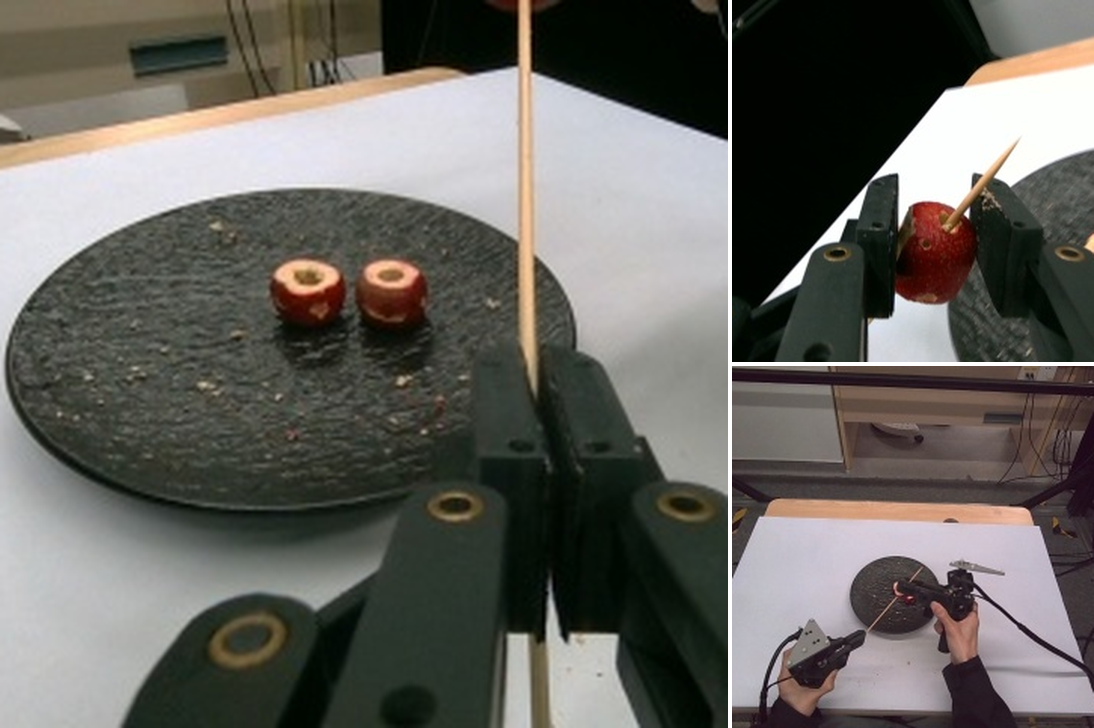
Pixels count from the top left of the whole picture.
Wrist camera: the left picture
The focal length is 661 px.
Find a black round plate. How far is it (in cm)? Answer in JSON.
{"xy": [167, 377], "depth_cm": 23.5}
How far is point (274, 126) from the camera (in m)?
0.461
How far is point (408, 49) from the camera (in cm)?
122.6
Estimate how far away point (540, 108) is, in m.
0.543
